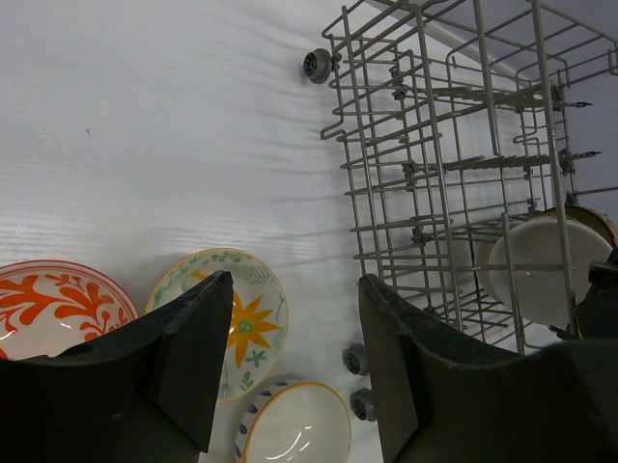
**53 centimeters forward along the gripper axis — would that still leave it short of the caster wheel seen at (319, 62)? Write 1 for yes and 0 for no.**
0

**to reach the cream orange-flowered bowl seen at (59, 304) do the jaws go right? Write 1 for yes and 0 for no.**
0

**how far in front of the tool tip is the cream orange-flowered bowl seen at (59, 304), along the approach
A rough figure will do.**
5 centimeters forward.

